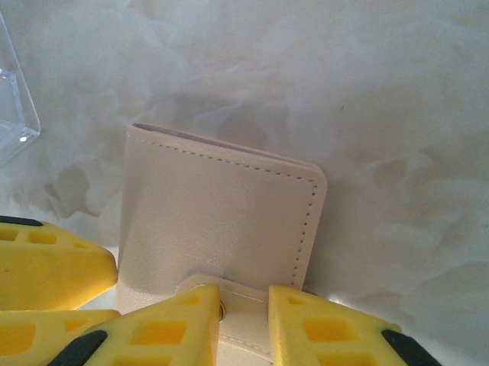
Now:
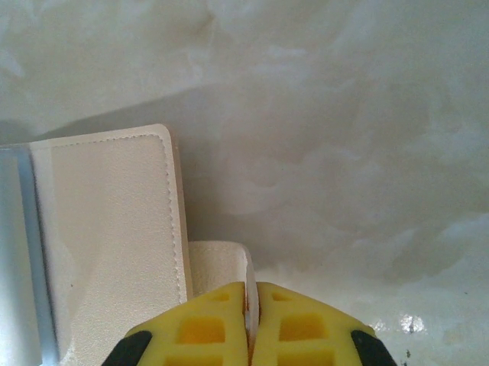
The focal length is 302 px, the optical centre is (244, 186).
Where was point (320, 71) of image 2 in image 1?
out of view
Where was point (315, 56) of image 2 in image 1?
out of view
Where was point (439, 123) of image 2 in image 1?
out of view
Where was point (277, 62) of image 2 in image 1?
out of view
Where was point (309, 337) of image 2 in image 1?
on the gripper
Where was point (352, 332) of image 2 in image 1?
on the gripper
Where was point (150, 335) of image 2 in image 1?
on the gripper
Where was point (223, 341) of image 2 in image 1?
on the gripper
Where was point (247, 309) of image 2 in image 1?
on the gripper
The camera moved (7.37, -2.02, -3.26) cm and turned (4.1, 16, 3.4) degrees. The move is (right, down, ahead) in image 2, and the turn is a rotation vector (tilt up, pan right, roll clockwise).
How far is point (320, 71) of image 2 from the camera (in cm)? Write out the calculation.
Match in image 1: out of view, so can't triangulate
Depth ~ 10.3 cm
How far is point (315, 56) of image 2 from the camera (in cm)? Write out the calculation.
Match in image 1: out of view, so can't triangulate
Depth ~ 10.3 cm
